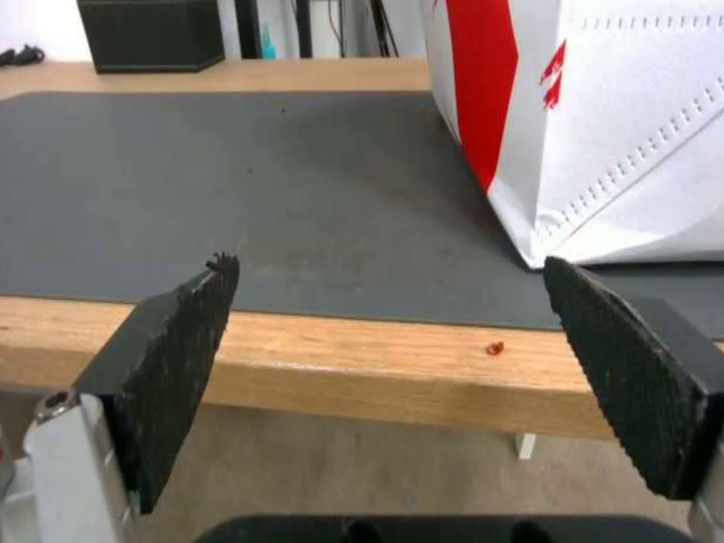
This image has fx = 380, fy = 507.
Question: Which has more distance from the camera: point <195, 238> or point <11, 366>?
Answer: Point <195, 238>

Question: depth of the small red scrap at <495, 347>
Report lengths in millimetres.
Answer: 187 mm

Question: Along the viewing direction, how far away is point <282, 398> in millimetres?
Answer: 189 mm

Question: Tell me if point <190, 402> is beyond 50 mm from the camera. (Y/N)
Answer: Y

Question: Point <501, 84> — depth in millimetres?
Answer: 213 mm

